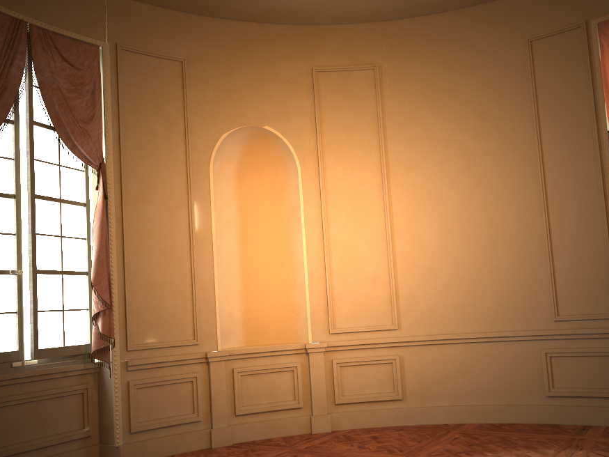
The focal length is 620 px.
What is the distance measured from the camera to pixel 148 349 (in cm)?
559

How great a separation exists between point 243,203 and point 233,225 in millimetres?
276

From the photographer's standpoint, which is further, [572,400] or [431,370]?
[431,370]

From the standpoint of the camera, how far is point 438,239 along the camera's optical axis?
20.8 ft

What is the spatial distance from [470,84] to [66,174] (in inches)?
159

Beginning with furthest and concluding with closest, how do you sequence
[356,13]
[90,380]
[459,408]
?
[356,13] → [459,408] → [90,380]

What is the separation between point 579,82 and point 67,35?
470 cm

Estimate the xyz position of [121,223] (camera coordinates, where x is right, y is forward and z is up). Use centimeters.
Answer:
(-164, 560, 4)

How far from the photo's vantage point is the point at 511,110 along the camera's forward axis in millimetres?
6208

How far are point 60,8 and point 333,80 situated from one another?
2.72 m

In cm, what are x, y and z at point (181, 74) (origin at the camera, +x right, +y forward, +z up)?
(-121, 618, 152)

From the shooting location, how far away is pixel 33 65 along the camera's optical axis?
17.1 ft

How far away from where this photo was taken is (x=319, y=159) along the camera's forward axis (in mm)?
6498

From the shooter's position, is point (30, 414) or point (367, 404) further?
point (367, 404)

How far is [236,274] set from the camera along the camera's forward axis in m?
6.57

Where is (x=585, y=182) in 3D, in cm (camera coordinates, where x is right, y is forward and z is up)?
(265, 577, 44)

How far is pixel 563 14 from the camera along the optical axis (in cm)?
601

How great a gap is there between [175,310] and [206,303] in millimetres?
317

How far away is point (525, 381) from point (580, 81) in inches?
115

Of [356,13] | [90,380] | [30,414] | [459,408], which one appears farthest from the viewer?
[356,13]

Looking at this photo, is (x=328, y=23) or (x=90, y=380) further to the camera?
(x=328, y=23)

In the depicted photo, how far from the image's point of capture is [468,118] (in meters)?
6.38

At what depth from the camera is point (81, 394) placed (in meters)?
5.36
